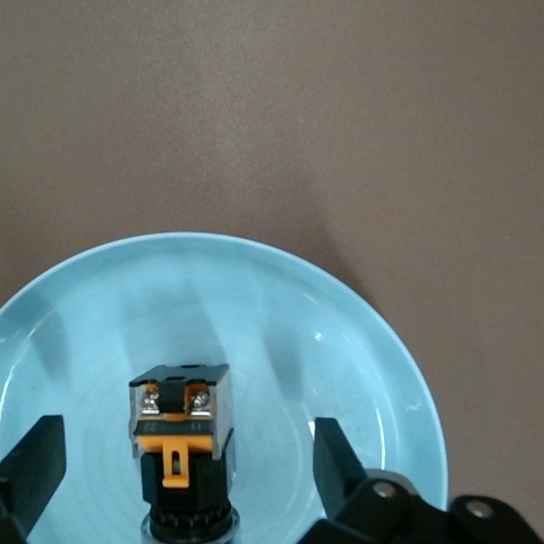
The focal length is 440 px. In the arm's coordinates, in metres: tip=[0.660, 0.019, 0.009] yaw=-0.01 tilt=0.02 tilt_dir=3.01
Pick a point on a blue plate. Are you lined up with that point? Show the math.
Blue plate: pixel (134, 305)
Where the gripper would land: (189, 442)
Gap right in the image ≈ -0.020 m
Gap up in the image ≈ 0.052 m
Image right, in the arm's axes = (cos(yaw), sin(yaw)) = (cos(-0.01), sin(-0.01)) = (1.000, -0.010)
Image up, in the arm's axes = (-sin(yaw), cos(yaw)) = (0.010, 1.000)
Move = gap right · image right + gap up · image up = -0.020 · (1.000, -0.010) + 0.052 · (0.010, 1.000) = (-0.019, 0.052) m
Target = tip + move = (0.660, 0.019) + (-0.019, 0.052) = (0.641, 0.071) m
Distance to move = √((-0.019)² + 0.052²) = 0.055 m
Lined up (within 0.02 m)? 0.055 ≥ 0.02, so no
